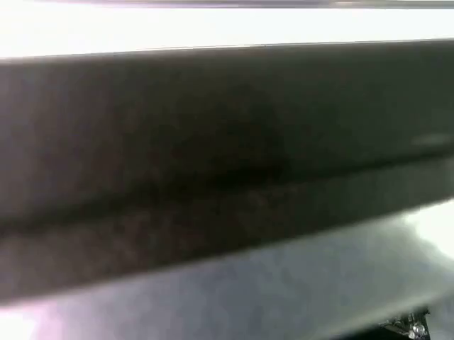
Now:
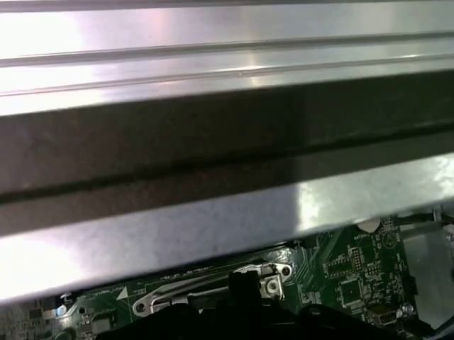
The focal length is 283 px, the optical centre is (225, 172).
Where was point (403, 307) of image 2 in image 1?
[414, 327]
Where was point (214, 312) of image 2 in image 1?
out of view
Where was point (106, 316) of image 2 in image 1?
out of view
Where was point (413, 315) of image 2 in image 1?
[425, 336]
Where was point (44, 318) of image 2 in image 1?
out of view
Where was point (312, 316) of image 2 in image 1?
out of view
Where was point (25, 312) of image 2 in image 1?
out of view
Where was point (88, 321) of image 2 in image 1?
out of view
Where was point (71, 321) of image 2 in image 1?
out of view
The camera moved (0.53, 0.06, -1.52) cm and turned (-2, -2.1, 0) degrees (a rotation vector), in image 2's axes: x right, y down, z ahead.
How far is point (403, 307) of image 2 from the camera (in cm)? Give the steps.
Match in image 1: (414, 327)
Lens distortion: small
Without the rotation = (414, 327) rotated by (2, 2.1, 0) degrees = (426, 318)
Shift in x = 426 − 403 = 23 px
Pixels from centre = 426 − 225 = 201 px
Depth = (focal length × move right − pixels from centre × move ahead) ÷ shift = (283 × 0.53 − 201 × (-1.52)) ÷ 23 = (149.99 − (-305.52)) ÷ 23 = 455.51 ÷ 23 = 19.8 cm
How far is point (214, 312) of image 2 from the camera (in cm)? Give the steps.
Match in image 1: out of view, so can't triangulate
Depth ≈ 10.3 cm
